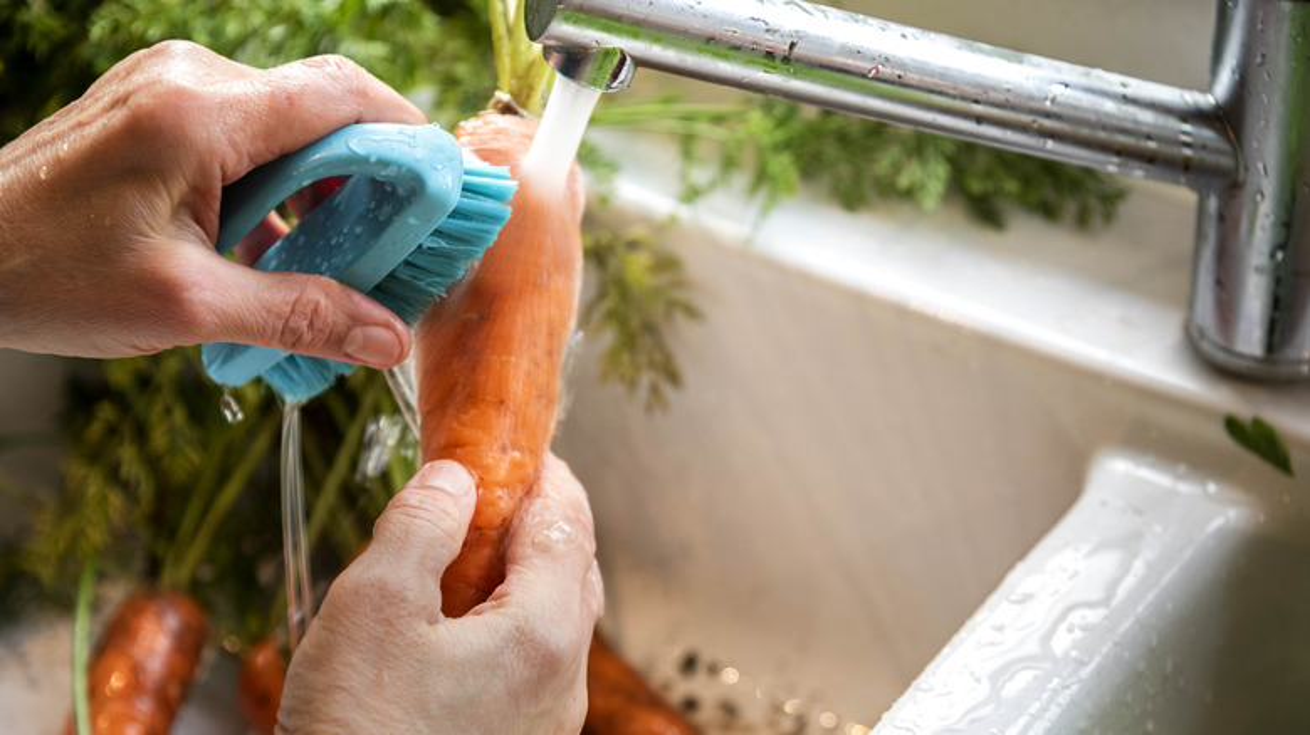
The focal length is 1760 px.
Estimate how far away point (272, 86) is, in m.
0.540
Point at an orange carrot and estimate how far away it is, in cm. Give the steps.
Position in the image: (501, 356)
Edge pixels: (461, 613), (531, 125)
Span in pixels = √((531 − 461)² + (613 − 125)²) = 493 px
True span ≈ 17.3 cm
Distance from the camera = focal length × true span / span in pixels = 1760 × 17.3 / 493 = 61.8 cm
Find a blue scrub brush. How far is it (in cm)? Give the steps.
Position in the image: (363, 234)
Edge pixels: (202, 358), (471, 156)
Span in pixels = √((471 − 202)² + (358 − 156)²) = 336 px
True span ≈ 10.7 cm
Distance from the camera = focal length × true span / span in pixels = 1760 × 10.7 / 336 = 56.0 cm
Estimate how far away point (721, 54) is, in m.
0.552
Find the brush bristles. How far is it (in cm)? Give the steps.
Position in the image: (417, 274)
Edge pixels: (286, 398), (514, 183)
Span in pixels = √((514 − 286)² + (398 − 183)²) = 313 px
True span ≈ 10.4 cm
Distance from the camera = focal length × true span / span in pixels = 1760 × 10.4 / 313 = 58.5 cm
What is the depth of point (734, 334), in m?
0.868
